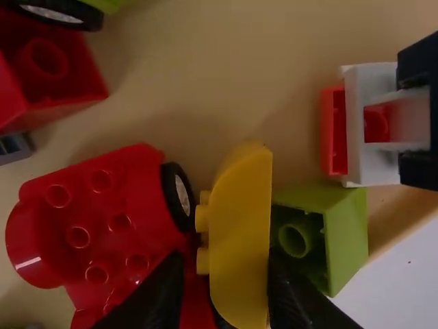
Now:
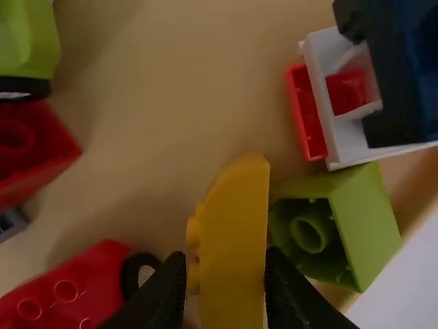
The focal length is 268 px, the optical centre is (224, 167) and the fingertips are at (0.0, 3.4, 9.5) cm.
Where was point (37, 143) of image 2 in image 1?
[70, 75]
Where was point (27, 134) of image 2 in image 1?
[63, 63]
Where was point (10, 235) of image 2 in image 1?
[14, 159]
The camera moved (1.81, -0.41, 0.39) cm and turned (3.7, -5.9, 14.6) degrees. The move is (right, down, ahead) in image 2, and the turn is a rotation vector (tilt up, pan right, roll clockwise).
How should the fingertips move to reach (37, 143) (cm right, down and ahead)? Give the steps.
Same point in image 1: (70, 75)
Lens distortion: small
With the camera's turn undone = (70, 75) rotated by (-3.7, 5.9, -14.6) degrees = (92, 133)
Parallax in x = 92 - 37 = 55 px
Pixels from centre = 92 - 224 = -132 px
Depth = (focal length * move right - pixels from centre * move ahead) / parallax = (268 * 1.81 - (-132) * 0.39) / 55 = (485.08 - (-51.48)) / 55 = 536.56 / 55 = 9.8 cm
Right of the camera = (x - centre x) * depth / focal length = (37 - 224) * 9.8 / 268 = -6.8 cm
Down from the camera = (y - centre y) * depth / focal length = (143 - 167) * 9.8 / 268 = -0.9 cm
From the fingertips = (right, down, depth) - fingertips = (-6.8, -0.9, 9.8) - (0.0, 3.4, 9.5) = (-6.8, -4.3, 0.3) cm
If I closed now, would that point be between the fingertips? no
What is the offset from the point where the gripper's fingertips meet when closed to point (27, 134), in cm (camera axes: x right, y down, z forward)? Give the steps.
Same point in image 1: (63, 63)
Lens distortion: small
With the camera's turn undone = (63, 63) rotated by (-3.7, 5.9, -14.6) degrees = (84, 125)
Parallax in x = 84 - 27 = 57 px
Pixels from centre = 84 - 224 = -140 px
Depth = (focal length * move right - pixels from centre * move ahead) / parallax = (268 * 1.81 - (-140) * 0.39) / 57 = (485.08 - (-54.6)) / 57 = 539.68 / 57 = 9.5 cm
Right of the camera = (x - centre x) * depth / focal length = (27 - 224) * 9.5 / 268 = -7.0 cm
Down from the camera = (y - centre y) * depth / focal length = (134 - 167) * 9.5 / 268 = -1.2 cm
From the fingertips = (right, down, depth) - fingertips = (-7.0, -1.2, 9.5) - (0.0, 3.4, 9.5) = (-7.0, -4.6, 0.0) cm
If I closed now, would that point be between the fingertips? no
